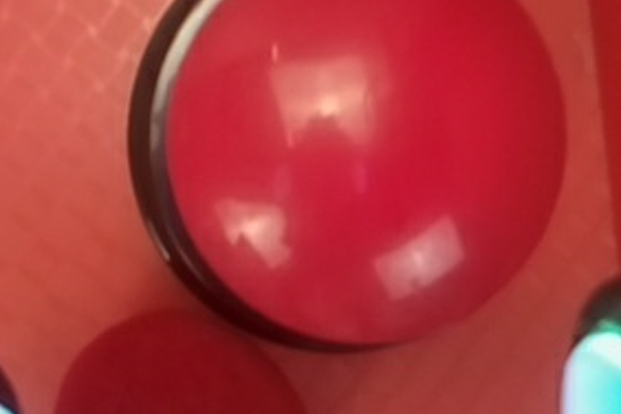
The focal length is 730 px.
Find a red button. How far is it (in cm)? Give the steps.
Location: (357, 131)
Endpoints: (148, 136), (564, 136)
Span in pixels = 564 - 148 = 416 px
True span ≈ 7.3 cm
Distance from the camera = focal length · true span / span in pixels = 730 · 7.3 / 416 = 12.8 cm
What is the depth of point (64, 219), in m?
0.153
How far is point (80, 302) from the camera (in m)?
0.153
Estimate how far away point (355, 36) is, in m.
0.119
